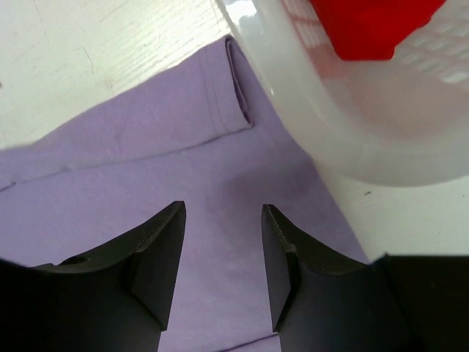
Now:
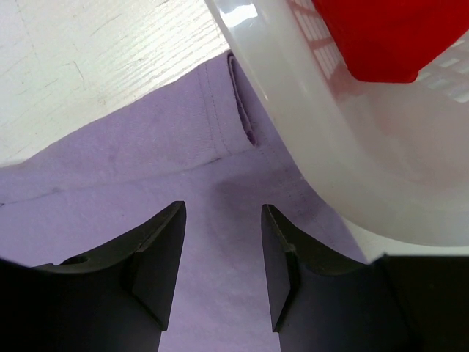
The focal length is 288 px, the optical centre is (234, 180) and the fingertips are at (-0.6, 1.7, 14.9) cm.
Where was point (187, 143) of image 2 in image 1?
[187, 123]
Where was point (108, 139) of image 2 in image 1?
[114, 119]
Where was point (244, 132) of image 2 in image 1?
[240, 111]
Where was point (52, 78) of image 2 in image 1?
[62, 63]
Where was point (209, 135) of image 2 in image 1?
[209, 114]
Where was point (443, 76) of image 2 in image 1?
[416, 53]
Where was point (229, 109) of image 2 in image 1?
[226, 90]
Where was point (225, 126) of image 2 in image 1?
[223, 106]
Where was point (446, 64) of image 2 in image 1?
[419, 43]
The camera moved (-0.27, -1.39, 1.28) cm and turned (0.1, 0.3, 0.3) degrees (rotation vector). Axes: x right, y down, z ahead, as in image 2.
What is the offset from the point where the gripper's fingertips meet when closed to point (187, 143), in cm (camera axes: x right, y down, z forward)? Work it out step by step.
Match in image 1: (187, 123)
Lens distortion: small
Corrected for the turn = (187, 123) rotated by (-0.1, -0.3, -0.3) degrees = (185, 124)
Parallax in y = 124 - 143 = -19 px
Pixels from centre = 124 - 180 = -56 px
Depth = (focal length · move down - pixels from centre · move ahead) / parallax = (288 · (-1.39) - (-56) · 1.28) / (-19) = (-400.32 - (-71.68)) / (-19) = -328.64 / (-19) = 17.3 cm
Right of the camera = (x - centre x) · depth / focal length = (187 - 234) · 17.3 / 288 = -2.8 cm
Down from the camera = (y - centre y) · depth / focal length = (143 - 180) · 17.3 / 288 = -2.2 cm
Offset = (right, down, depth) - fingertips = (-2.8, -2.2, 17.3) - (-0.6, 1.7, 14.9) = (-2.2, -3.9, 2.4) cm
Would closing now pinch that exact spot? no
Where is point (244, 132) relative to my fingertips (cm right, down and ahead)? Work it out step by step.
Match in image 1: (240, 111)
Lens distortion: small
Corrected for the turn = (240, 111) rotated by (-0.1, -0.3, -0.3) degrees = (238, 112)
Parallax in y = 112 - 132 = -20 px
Pixels from centre = 112 - 180 = -68 px
Depth = (focal length · move down - pixels from centre · move ahead) / parallax = (288 · (-1.39) - (-68) · 1.28) / (-20) = (-400.32 - (-87.04)) / (-20) = -313.28 / (-20) = 15.7 cm
Right of the camera = (x - centre x) · depth / focal length = (244 - 234) · 15.7 / 288 = 0.5 cm
Down from the camera = (y - centre y) · depth / focal length = (132 - 180) · 15.7 / 288 = -2.6 cm
Offset = (right, down, depth) - fingertips = (0.5, -2.6, 15.7) - (-0.6, 1.7, 14.9) = (1.1, -4.3, 0.8) cm
Would closing now pinch that exact spot? no
